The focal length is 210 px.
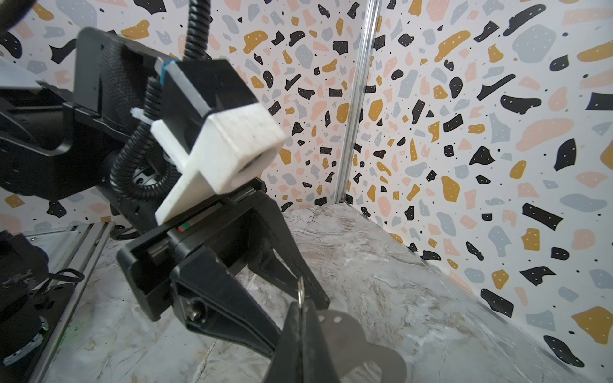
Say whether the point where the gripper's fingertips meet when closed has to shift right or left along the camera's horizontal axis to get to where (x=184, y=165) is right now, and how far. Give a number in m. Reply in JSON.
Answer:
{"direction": "left", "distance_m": 0.050}

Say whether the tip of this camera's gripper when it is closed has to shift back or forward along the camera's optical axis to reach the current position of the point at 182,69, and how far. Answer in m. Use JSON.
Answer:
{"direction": "back", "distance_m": 0.017}

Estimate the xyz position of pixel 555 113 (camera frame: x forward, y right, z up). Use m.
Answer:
(0.371, 0.438, 0.123)

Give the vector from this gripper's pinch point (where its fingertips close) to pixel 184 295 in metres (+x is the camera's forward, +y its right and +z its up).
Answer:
(0.022, -0.062, -0.003)

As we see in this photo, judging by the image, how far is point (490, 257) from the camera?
46.5 cm

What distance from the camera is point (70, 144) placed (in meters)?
0.149

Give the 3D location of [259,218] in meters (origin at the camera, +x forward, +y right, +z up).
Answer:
(0.154, -0.030, -0.020)

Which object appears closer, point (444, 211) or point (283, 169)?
point (444, 211)

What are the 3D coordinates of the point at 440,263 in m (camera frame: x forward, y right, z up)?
(0.560, 0.362, -0.181)

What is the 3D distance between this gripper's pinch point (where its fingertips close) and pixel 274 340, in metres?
0.033

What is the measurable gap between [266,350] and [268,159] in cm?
9.8

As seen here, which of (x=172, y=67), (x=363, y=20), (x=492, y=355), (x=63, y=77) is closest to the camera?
(x=172, y=67)

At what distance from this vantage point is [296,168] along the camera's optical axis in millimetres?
764

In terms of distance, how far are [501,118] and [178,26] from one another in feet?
2.377

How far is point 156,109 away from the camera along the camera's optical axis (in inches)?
3.96

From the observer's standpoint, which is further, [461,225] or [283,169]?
[283,169]

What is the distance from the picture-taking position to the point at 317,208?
0.762 m

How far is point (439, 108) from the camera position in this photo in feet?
1.744

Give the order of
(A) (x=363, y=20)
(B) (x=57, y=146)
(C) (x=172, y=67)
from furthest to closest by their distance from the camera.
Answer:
(A) (x=363, y=20) > (B) (x=57, y=146) > (C) (x=172, y=67)

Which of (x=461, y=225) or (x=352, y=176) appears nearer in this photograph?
(x=461, y=225)

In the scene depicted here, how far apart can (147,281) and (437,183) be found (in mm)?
617

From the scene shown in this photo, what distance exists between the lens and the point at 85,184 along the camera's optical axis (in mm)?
168

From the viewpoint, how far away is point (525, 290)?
42.1 cm

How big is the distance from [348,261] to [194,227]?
456mm

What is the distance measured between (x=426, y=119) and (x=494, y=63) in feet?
0.514

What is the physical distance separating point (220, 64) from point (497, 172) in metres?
0.566

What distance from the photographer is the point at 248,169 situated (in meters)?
0.091
